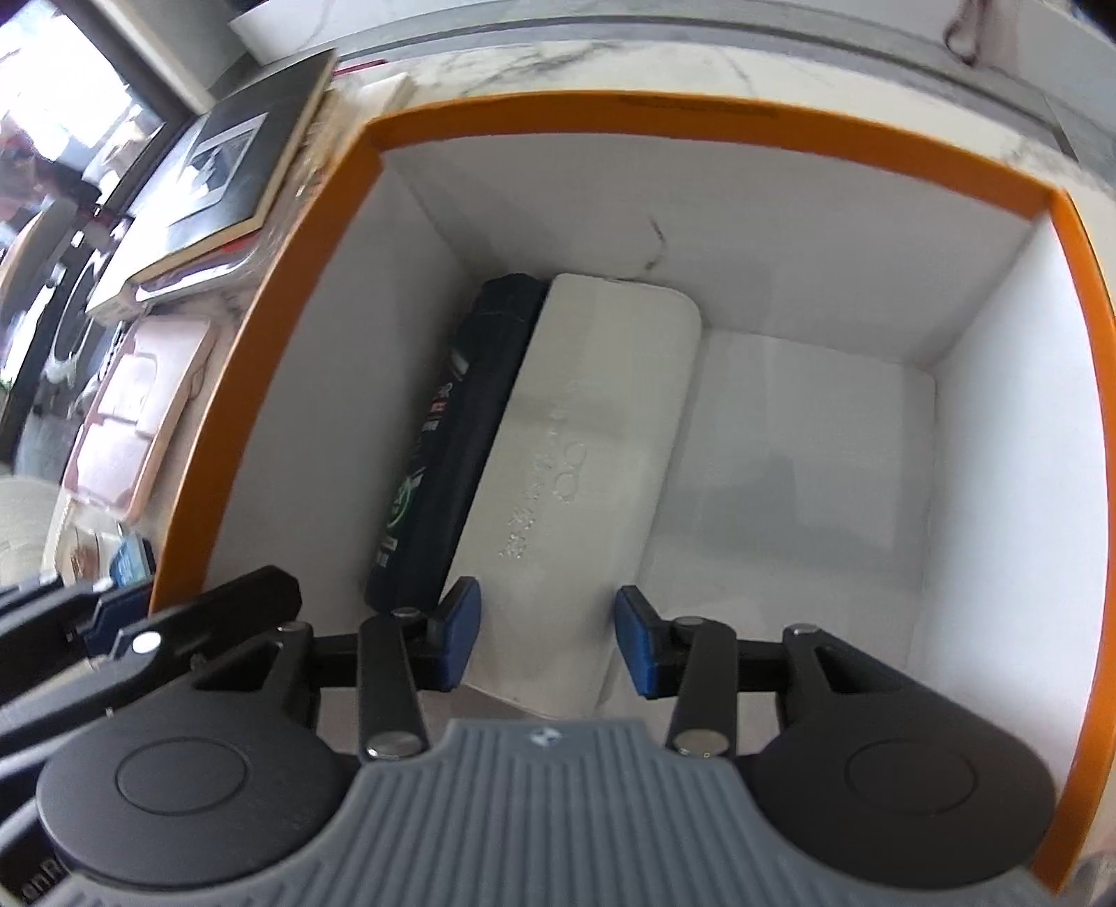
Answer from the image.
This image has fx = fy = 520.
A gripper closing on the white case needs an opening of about 5.9 centimetres.
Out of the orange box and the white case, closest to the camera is the orange box.
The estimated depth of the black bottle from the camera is 17.8 centimetres.
